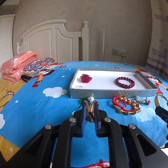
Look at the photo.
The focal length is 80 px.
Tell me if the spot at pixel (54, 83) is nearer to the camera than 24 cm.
Nope
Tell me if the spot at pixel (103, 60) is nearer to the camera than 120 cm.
Yep
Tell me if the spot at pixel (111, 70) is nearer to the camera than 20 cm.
Nope
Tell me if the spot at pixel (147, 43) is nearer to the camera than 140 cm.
Yep
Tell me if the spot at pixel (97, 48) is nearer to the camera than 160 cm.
Yep
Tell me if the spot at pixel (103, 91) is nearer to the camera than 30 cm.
Yep
